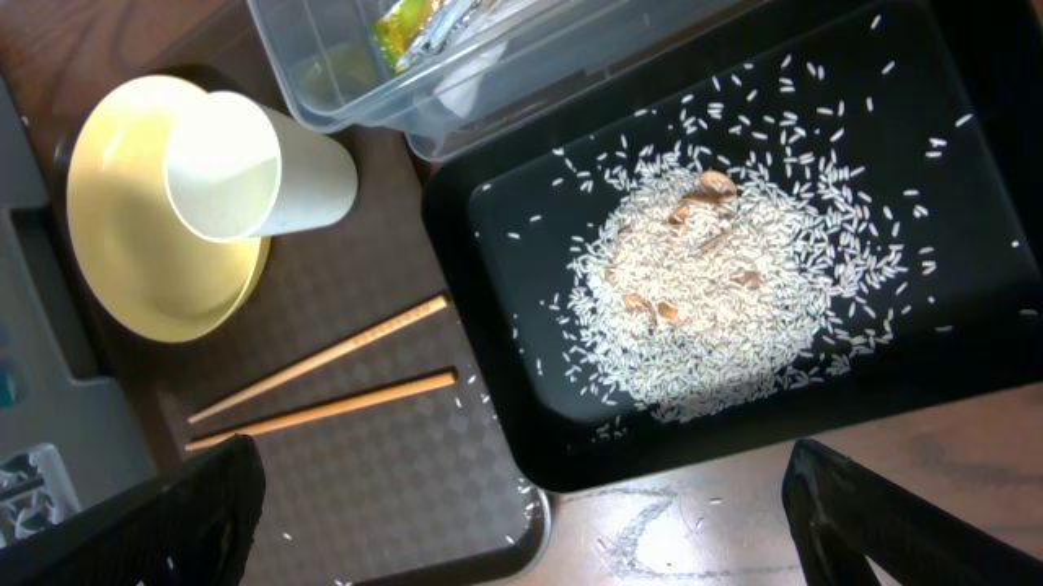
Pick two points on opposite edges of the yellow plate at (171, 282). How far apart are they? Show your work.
True size ~ 18.2 cm
Edges: (107, 96), (207, 333)
Size in the image = sqrt((207 - 107)**2 + (333 - 96)**2) = 257 px
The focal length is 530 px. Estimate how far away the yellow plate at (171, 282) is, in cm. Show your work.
Depth = focal length * true size / size in the image = 530 * 18.2 / 257 = 37.5 cm
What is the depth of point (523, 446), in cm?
29.7
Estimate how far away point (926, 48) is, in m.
0.240
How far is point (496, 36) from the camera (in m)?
0.205
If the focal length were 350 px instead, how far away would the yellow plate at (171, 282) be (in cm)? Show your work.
Depth = focal length * true size / size in the image = 350 * 18.2 / 257 = 24.8 cm
